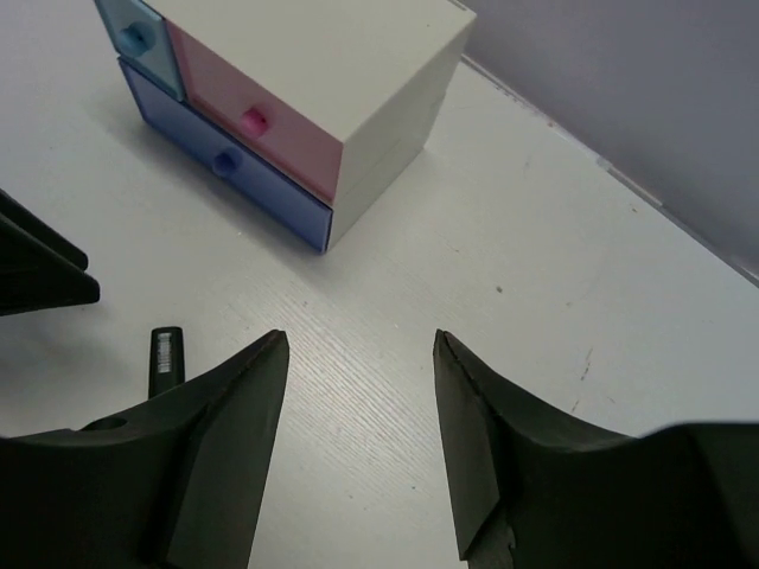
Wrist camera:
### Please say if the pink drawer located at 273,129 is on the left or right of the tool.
left

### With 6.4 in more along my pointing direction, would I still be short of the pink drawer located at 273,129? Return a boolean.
true

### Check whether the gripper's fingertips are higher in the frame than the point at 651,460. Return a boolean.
true

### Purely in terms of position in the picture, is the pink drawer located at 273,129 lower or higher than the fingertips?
higher

